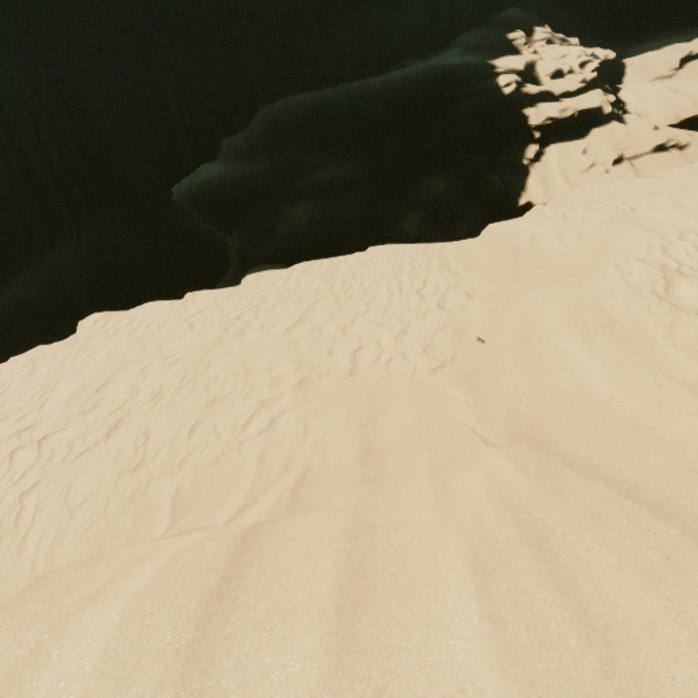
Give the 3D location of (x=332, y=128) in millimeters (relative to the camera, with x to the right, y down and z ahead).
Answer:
(-647, -9324, 17901)

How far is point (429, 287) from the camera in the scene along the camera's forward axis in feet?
31.5

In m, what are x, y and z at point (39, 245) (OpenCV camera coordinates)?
(-14.04, -4.78, 20.62)

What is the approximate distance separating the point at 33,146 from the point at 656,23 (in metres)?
30.0

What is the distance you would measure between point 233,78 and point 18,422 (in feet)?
57.1

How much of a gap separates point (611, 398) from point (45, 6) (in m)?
24.4

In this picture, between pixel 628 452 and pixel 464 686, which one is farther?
pixel 628 452

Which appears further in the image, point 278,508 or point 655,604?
point 278,508

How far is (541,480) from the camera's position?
2.78 metres

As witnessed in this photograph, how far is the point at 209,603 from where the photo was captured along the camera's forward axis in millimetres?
2328

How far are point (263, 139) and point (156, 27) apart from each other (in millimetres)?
6705

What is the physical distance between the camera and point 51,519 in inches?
230

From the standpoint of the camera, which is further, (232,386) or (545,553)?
(232,386)

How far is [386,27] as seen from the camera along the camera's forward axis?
756 inches

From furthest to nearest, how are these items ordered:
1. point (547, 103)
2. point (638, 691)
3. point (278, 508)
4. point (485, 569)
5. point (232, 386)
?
point (547, 103) → point (232, 386) → point (278, 508) → point (485, 569) → point (638, 691)

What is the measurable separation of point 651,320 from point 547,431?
5.11 feet

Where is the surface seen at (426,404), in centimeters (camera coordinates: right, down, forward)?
(93, 65, 506)

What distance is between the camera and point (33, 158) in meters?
19.7

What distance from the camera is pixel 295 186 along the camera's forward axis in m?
17.2

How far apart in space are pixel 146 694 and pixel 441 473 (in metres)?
2.80

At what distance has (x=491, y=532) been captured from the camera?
2299mm

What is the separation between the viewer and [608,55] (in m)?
18.0

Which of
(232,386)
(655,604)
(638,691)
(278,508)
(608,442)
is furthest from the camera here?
(232,386)
